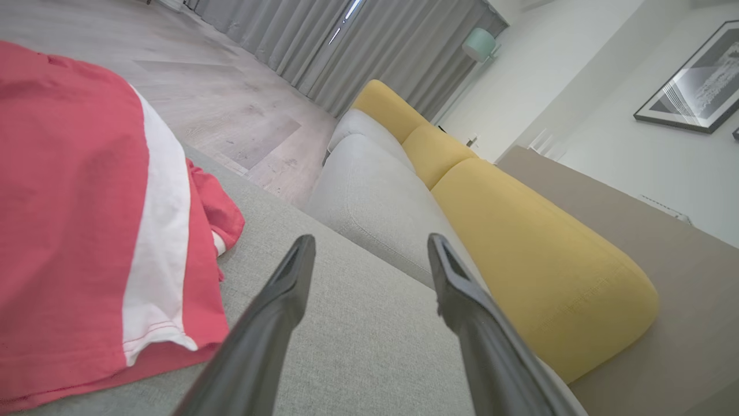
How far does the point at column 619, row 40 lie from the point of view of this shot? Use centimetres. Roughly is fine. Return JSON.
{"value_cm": 158}

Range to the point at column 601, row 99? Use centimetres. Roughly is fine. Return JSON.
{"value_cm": 173}

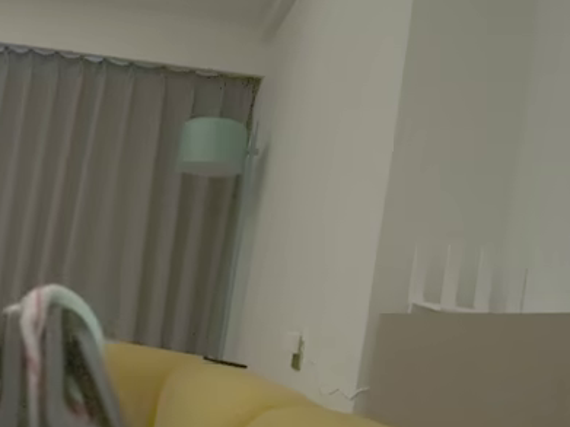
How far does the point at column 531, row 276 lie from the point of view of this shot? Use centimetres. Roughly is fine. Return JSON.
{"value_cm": 174}

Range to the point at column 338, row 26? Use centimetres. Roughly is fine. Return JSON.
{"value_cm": 249}

